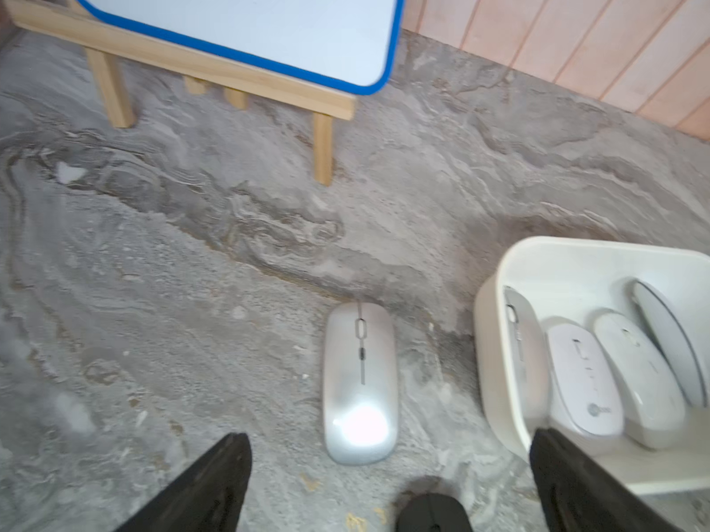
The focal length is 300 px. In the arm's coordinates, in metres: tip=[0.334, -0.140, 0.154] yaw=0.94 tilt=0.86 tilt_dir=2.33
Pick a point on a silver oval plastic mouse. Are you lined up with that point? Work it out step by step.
Silver oval plastic mouse: pixel (359, 383)
Spot straight below the gripper: (355, 416)
Gap right in the image ≈ 0.002 m
Gap up in the image ≈ 0.020 m
Image right, in the arm's axes = (cos(yaw), sin(yaw)) = (cos(0.94), sin(0.94)) = (0.590, 0.808)
Image up, in the arm's axes = (-sin(yaw), cos(yaw)) = (-0.808, 0.590)
Move = gap right * image right + gap up * image up = 0.002 * (0.590, 0.808) + 0.020 * (-0.808, 0.590) = (-0.015, 0.013) m
Target = tip + move = (0.334, -0.140) + (-0.015, 0.013) = (0.319, -0.127) m
Distance to move = sqrt((-0.015)^2 + 0.013^2) = 0.01985 m
Lined up (within 0.02 m)? 0.01985 < 0.02, so yes
